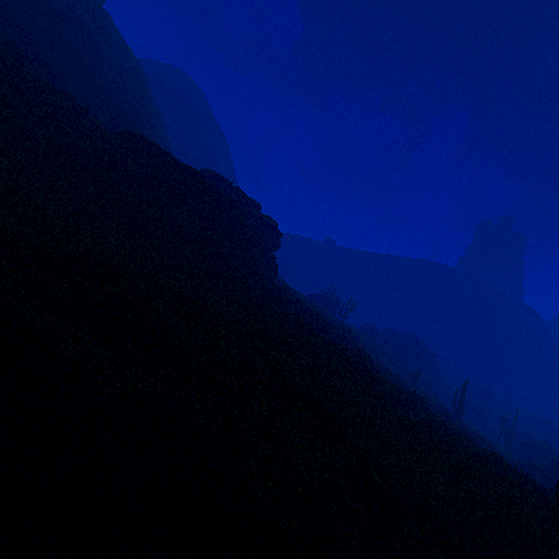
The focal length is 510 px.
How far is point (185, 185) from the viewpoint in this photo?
1389 inches

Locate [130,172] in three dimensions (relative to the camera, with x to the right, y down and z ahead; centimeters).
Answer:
(-880, -670, 3217)

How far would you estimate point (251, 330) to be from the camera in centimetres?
2174

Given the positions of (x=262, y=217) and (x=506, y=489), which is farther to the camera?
(x=262, y=217)

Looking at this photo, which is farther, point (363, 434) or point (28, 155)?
point (28, 155)

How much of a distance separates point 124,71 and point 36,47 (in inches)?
716

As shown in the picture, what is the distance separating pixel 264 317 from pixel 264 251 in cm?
1867

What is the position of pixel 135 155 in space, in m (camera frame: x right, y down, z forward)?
(-9.52, -8.67, 35.71)

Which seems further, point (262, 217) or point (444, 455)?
point (262, 217)

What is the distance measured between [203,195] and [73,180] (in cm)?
1193

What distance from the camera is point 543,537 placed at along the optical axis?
18.3m

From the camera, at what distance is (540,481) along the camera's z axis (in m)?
49.8

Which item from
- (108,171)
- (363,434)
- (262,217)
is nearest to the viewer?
(363,434)

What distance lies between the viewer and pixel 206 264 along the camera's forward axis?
94.3 ft

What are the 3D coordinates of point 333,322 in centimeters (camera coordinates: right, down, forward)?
(646, 447, 5909)

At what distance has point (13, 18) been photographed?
1636 inches

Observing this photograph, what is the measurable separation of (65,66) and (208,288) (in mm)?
29934

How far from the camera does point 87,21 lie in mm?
53600

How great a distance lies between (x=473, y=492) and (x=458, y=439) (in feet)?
37.9

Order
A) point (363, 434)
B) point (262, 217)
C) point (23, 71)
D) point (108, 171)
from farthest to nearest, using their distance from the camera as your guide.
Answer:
point (262, 217) > point (23, 71) > point (108, 171) > point (363, 434)

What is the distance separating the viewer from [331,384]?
21.8m

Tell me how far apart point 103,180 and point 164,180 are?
286 inches

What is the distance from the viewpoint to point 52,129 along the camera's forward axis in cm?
2816
